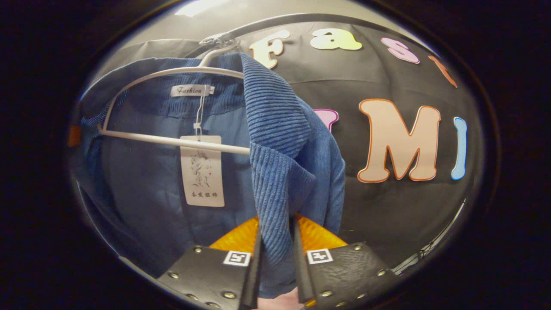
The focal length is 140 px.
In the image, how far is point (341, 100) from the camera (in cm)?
39.1

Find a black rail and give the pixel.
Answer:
(296, 19)

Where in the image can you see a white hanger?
(172, 140)

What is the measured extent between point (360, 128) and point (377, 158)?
12.2cm

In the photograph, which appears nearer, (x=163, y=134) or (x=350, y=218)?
(x=163, y=134)

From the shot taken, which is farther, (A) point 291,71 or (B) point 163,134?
(A) point 291,71

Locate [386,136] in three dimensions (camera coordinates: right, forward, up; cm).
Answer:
(33.9, 32.0, 7.6)

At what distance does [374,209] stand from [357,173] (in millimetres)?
173

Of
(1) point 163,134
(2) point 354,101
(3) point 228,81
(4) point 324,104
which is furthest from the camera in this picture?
(4) point 324,104

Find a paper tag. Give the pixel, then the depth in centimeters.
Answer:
[202,171], 12.5 centimeters

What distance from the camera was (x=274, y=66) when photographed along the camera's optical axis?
516 mm

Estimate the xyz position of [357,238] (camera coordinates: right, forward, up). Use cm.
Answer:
(31.1, 37.4, -34.8)

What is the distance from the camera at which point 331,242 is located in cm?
7.5

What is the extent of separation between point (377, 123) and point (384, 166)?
0.500 ft

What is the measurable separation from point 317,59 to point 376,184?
0.60 meters

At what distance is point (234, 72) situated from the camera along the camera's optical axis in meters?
0.12

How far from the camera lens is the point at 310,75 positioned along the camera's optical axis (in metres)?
0.43

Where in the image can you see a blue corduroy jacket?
(159,181)

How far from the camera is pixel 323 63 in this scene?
0.40m

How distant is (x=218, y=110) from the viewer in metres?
0.14

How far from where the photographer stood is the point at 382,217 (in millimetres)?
343
